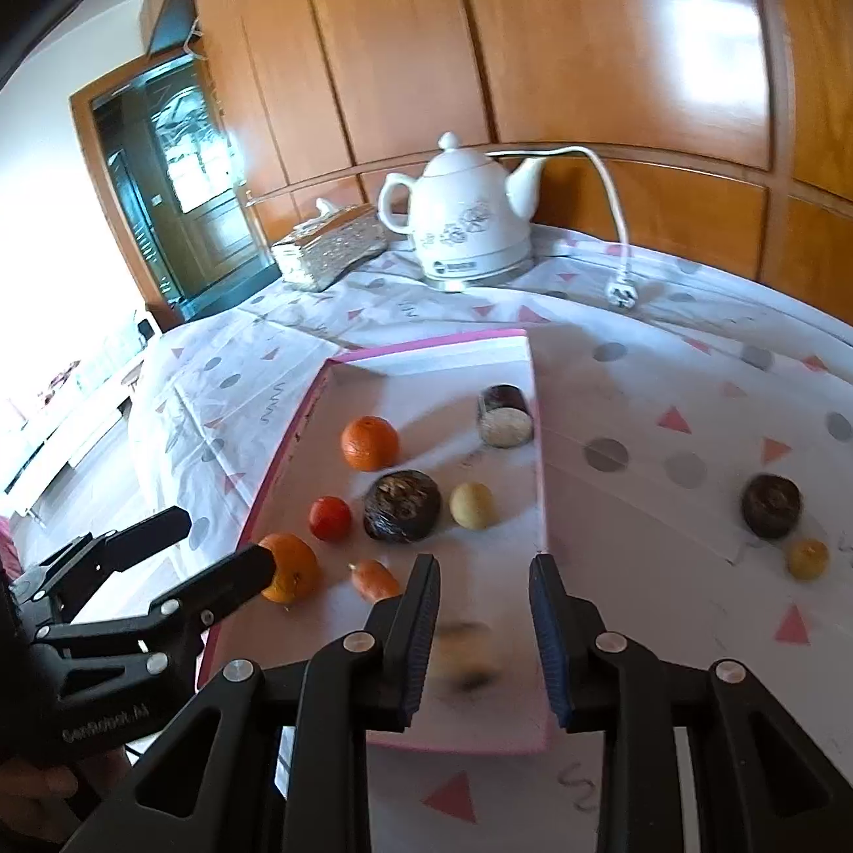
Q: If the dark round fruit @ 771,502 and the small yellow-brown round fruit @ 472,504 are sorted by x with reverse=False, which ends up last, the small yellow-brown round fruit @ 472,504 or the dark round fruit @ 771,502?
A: The dark round fruit
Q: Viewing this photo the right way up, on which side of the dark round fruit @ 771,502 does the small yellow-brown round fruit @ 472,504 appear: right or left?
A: Left
